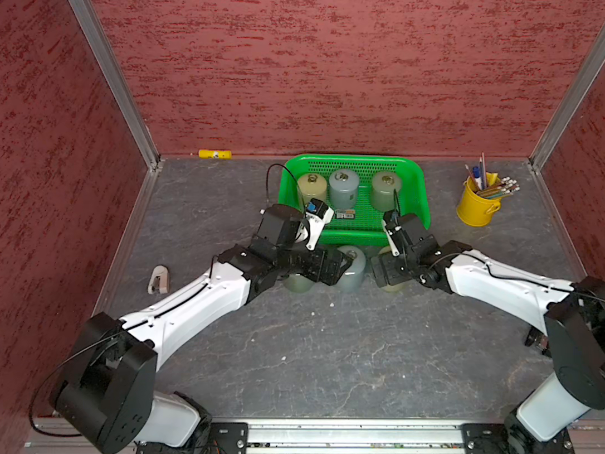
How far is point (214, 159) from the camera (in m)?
1.25
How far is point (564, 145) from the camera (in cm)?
114.9
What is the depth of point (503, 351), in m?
0.88
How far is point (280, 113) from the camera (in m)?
1.14
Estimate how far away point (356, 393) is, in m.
0.82
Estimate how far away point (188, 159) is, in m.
1.24
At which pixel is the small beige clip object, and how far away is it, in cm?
(159, 275), 96.0 cm
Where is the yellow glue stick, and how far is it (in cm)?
(218, 154), 124.7 cm
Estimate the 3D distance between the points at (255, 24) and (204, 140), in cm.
42.4
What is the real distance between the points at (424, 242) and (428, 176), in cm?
51.6
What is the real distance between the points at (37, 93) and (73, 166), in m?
0.17
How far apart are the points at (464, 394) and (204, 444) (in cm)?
50.6
